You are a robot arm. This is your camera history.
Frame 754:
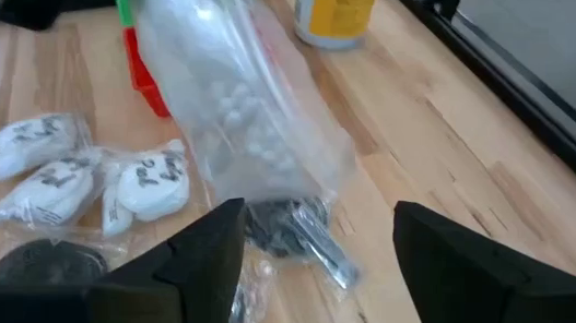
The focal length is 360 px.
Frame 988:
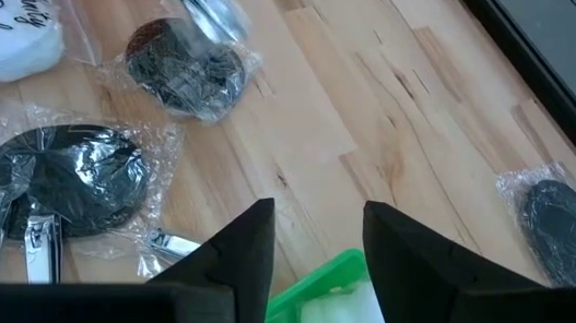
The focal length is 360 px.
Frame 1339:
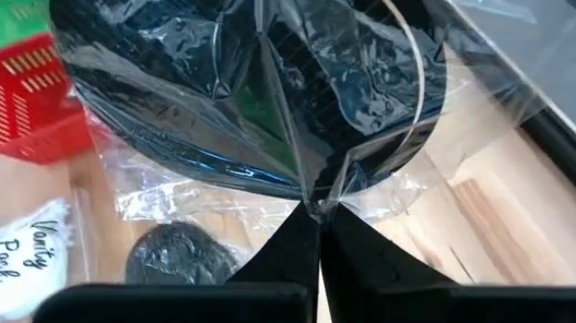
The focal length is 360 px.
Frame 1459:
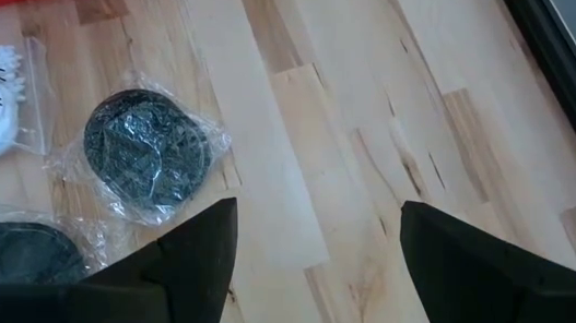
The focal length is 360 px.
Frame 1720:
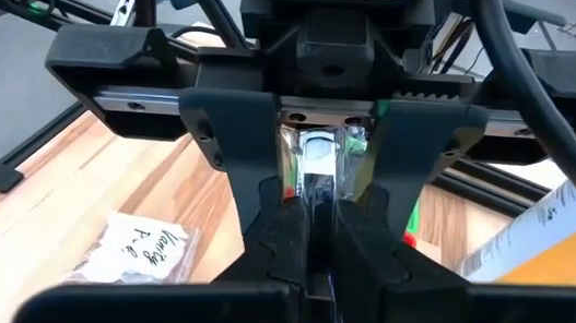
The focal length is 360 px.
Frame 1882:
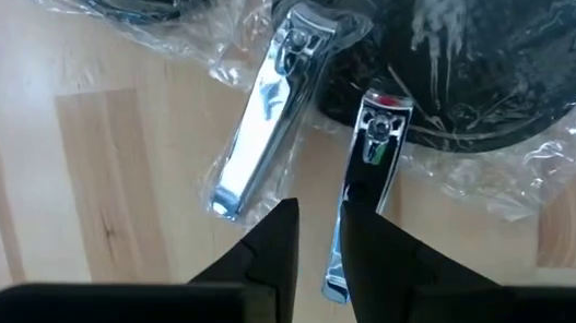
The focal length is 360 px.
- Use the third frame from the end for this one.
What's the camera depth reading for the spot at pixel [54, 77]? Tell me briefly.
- Roughly 26.7 cm from the viewpoint.
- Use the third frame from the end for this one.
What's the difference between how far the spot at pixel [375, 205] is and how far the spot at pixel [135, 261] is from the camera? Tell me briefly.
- 19.8 cm.
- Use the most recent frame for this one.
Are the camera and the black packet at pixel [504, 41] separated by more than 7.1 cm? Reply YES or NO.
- YES
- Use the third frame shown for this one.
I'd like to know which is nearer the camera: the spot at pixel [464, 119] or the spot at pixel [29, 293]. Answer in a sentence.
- The spot at pixel [29, 293] sits closer.
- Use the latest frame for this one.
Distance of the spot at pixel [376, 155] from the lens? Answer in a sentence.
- I'd say 10.8 cm.
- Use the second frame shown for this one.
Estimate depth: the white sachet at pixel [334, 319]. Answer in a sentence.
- The camera is 20.2 cm from the white sachet at pixel [334, 319].
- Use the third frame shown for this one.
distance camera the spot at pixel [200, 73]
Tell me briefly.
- Roughly 11.2 cm.
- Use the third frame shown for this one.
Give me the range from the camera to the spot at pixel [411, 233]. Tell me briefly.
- Approximately 29.1 cm.
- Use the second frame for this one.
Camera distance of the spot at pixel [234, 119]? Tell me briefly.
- Looks like 27.9 cm.
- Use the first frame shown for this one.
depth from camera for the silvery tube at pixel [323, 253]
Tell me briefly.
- Close to 31.3 cm.
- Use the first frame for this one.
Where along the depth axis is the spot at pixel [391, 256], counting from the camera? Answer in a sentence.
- It's about 32.5 cm away.
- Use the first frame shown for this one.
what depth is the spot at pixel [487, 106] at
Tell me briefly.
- Maybe 45.4 cm.
